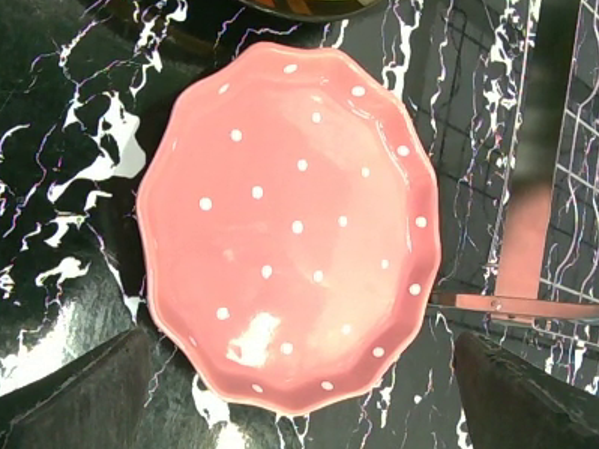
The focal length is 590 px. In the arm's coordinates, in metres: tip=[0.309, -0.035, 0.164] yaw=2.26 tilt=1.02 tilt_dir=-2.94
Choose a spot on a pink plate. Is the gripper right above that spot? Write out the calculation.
Pink plate: at (288, 192)
Going straight down, the gripper lands at: (106, 300)
Error right in the image ~ 0.095 m
Error up in the image ~ 0.056 m
Image right, in the arm's axes = (cos(yaw), sin(yaw)) = (cos(2.26), sin(2.26)) = (-0.636, 0.772)
Image up, in the arm's axes = (-sin(yaw), cos(yaw)) = (-0.772, -0.636)
Move = error right * image right + error up * image up = 0.095 * (-0.636, 0.772) + 0.056 * (-0.772, -0.636) = (-0.104, 0.038) m
Target = tip + move = (0.309, -0.035) + (-0.104, 0.038) = (0.205, 0.003) m
Distance to move = sqrt((-0.104)**2 + 0.038**2) = 0.111 m
Lined up (within 0.02 m)? 0.111 >= 0.02, so no
